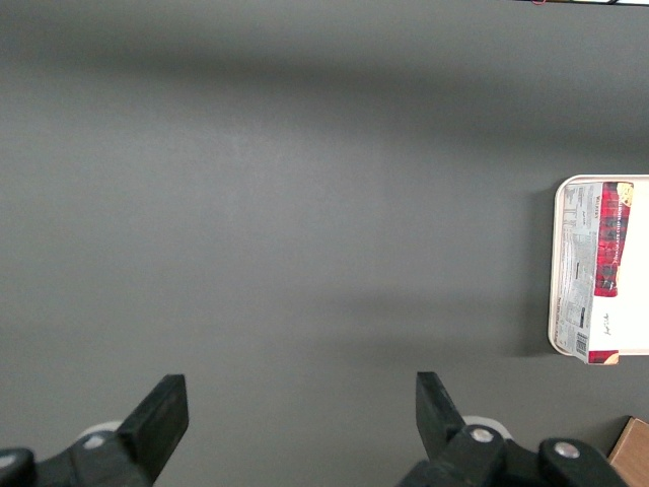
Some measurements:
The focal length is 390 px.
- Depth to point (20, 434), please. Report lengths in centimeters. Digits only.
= 59.8
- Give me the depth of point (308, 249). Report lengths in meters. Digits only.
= 0.571
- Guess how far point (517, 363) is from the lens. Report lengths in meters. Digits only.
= 0.596
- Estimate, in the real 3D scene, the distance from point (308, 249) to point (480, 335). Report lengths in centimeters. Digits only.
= 28.9
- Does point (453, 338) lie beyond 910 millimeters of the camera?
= No
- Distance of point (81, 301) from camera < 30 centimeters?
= No
